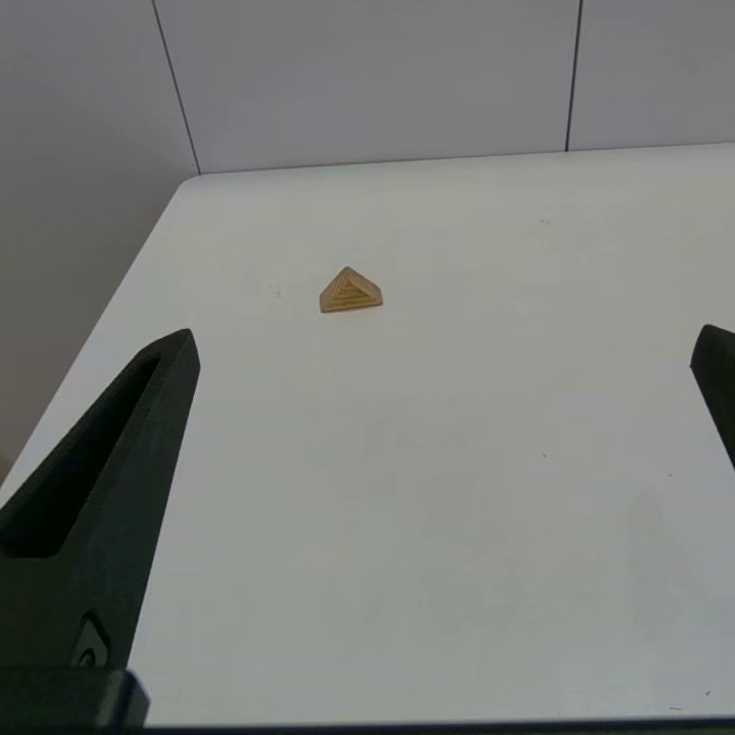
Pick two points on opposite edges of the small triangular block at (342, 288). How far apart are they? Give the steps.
Physical size ≈ 4.0 cm
Edges: (323, 291), (374, 284)
Apparent size = √((374 - 323)² + (291 - 284)²) = 51 px
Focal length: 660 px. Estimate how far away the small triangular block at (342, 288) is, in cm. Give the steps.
Distance from the camera = focal length × physical size / apparent size = 660 × 4.0 / 51 = 51.8 cm
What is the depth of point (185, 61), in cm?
64.3
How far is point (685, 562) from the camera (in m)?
0.32
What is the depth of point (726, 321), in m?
0.47
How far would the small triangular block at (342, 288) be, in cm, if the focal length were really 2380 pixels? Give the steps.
Distance from the camera = focal length × physical size / apparent size = 2380 × 4.0 / 51 = 186.7 cm
